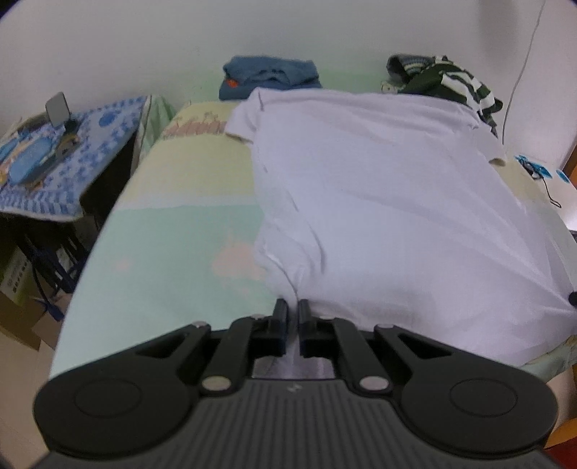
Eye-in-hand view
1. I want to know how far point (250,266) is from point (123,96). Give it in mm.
About 821 mm.
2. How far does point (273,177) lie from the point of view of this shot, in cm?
About 31.0 cm.
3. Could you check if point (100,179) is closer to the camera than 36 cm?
No.
